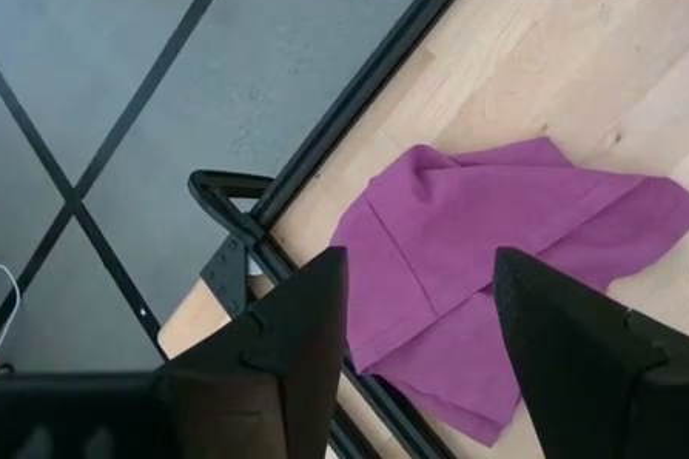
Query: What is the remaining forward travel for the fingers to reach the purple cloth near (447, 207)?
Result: 23.9cm
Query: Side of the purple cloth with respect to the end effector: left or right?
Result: right
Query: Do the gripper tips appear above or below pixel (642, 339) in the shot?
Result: above
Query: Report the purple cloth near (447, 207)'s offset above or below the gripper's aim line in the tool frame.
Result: 8.2cm down
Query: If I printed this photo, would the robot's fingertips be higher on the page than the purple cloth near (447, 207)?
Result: no
